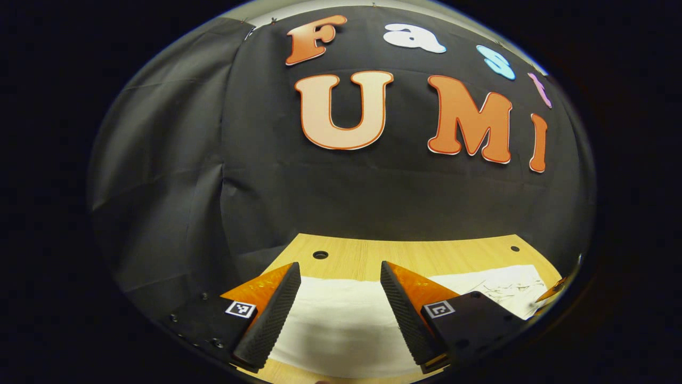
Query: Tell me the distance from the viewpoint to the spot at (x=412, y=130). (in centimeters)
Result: 46.7 centimeters.
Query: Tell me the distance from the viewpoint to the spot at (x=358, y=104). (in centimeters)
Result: 48.0 centimeters.
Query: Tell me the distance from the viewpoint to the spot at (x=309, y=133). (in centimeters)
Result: 53.4 centimeters.
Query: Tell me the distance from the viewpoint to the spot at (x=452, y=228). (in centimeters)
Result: 52.9 centimeters.
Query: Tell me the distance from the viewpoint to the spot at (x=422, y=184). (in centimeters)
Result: 51.4 centimeters.
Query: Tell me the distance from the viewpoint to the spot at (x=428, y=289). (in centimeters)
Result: 8.2 centimeters.
